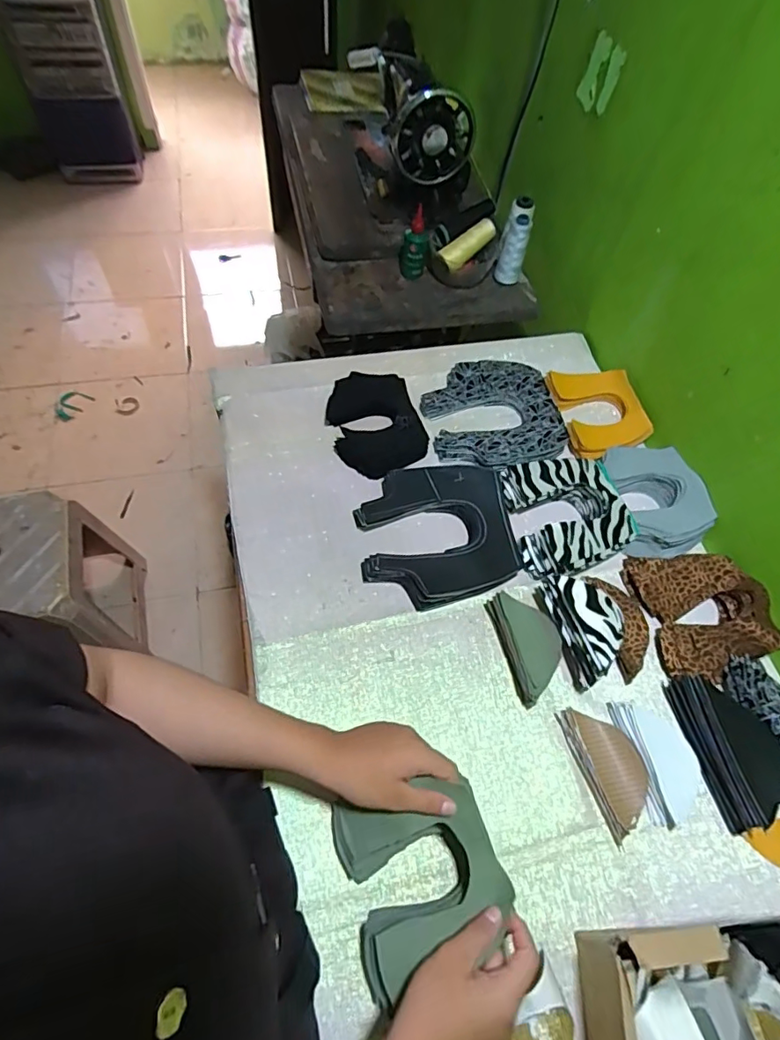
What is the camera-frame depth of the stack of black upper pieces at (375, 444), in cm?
75.1
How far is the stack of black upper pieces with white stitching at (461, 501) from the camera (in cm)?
66.4
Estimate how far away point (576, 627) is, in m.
0.56
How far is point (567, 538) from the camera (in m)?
0.66
